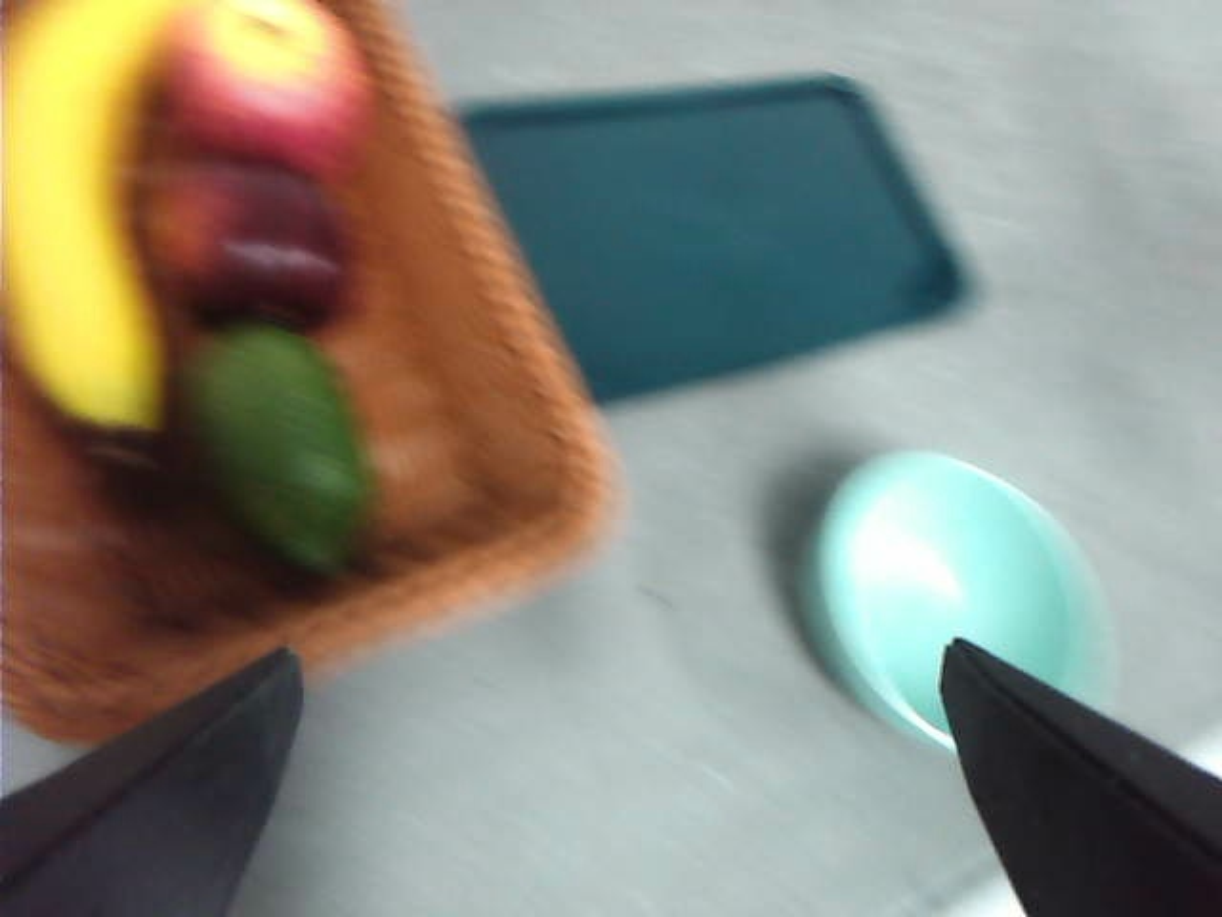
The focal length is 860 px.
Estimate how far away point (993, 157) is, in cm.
54.7
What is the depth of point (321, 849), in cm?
29.5
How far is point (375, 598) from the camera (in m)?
0.273
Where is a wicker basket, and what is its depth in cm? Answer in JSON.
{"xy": [487, 409], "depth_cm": 34.0}
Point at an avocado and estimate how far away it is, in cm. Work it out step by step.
Location: (277, 442)
Opposite edges: (232, 327), (340, 572)
Apparent size = √((340 - 232)² + (572 - 327)²) = 268 px
Actual size ≈ 9.1 cm
Distance from the camera = focal length × actual size / apparent size = 860 × 9.1 / 268 = 29.2 cm
